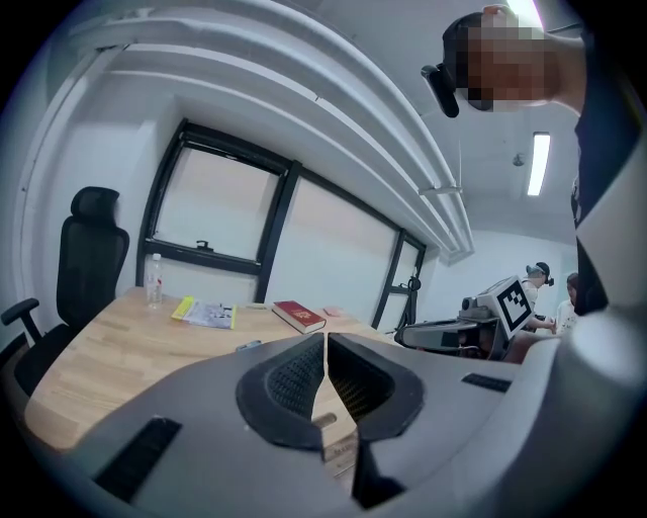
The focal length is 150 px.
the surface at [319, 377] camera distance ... 9.3 cm
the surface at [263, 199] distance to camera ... 111.1 cm
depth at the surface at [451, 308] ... 247.3 cm
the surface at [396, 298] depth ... 243.8 cm
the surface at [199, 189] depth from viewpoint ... 85.5 cm
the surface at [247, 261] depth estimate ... 109.0 cm
